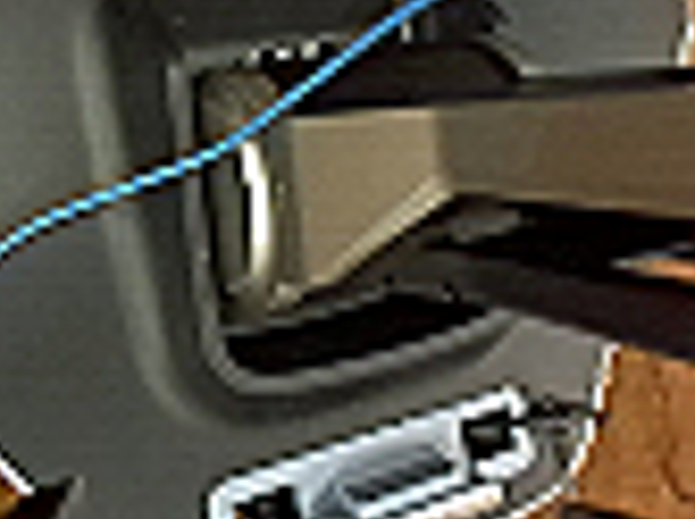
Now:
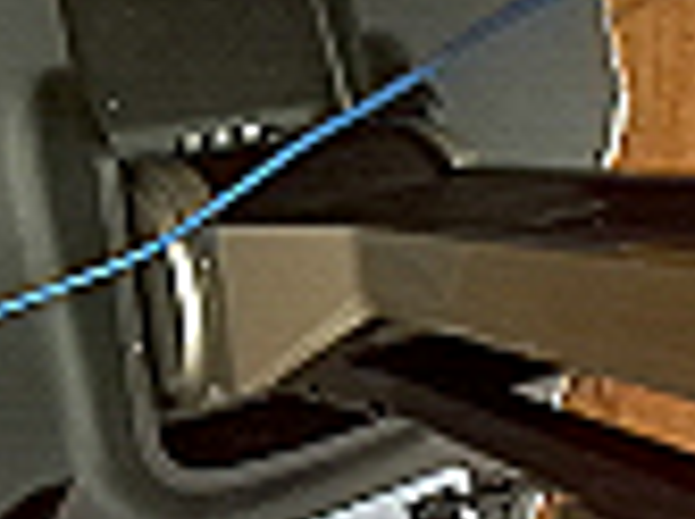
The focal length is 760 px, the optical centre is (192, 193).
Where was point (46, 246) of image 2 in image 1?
[113, 149]
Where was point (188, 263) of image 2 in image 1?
[256, 162]
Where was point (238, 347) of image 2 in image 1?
[309, 239]
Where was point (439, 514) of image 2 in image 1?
[491, 433]
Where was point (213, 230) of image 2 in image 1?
[282, 125]
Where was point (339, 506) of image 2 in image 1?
[394, 421]
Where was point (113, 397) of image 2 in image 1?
[177, 301]
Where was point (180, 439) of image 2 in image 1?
[242, 344]
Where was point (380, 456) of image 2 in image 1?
[436, 373]
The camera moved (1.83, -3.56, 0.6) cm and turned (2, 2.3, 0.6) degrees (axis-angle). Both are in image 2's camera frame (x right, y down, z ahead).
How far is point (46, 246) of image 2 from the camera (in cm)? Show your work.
Same point in image 1: (113, 149)
Lens distortion: small
Corrected for the turn = (113, 149) rotated by (-2, -2.3, -0.6) degrees = (82, 176)
Parallax in y = 176 - 246 = -70 px
Pixels from centre = 176 - 193 = -17 px
Depth = (focal length * move down - pixels from centre * move ahead) / parallax = (760 * (-3.56) - (-17) * 0.6) / (-70) = (-2705.6 - (-10.2)) / (-70) = -2695.4 / (-70) = 38.5 cm
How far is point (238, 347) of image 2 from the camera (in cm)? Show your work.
Same point in image 1: (309, 239)
Lens distortion: small
Corrected for the turn = (309, 239) rotated by (-2, -2.3, -0.6) degrees = (279, 264)
Parallax in y = 264 - 347 = -83 px
Pixels from centre = 264 - 193 = 71 px
Depth = (focal length * move down - pixels from centre * move ahead) / parallax = (760 * (-3.56) - 71 * 0.6) / (-83) = (-2705.6 - 42.6) / (-83) = -2748.2 / (-83) = 33.1 cm
